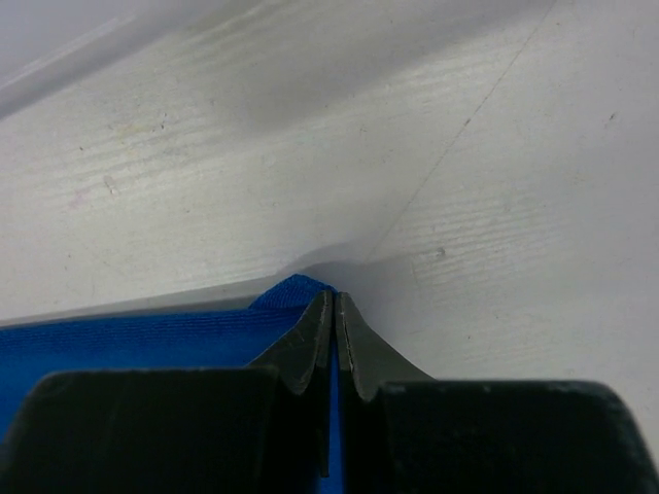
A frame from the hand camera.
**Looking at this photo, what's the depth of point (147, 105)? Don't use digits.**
Fifteen centimetres

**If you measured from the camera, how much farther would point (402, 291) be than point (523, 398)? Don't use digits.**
Thirteen centimetres

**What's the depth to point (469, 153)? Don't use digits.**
Fifteen centimetres

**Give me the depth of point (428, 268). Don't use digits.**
Sixteen centimetres

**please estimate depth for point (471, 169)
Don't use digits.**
Fifteen centimetres

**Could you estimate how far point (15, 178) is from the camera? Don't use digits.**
Sixteen centimetres

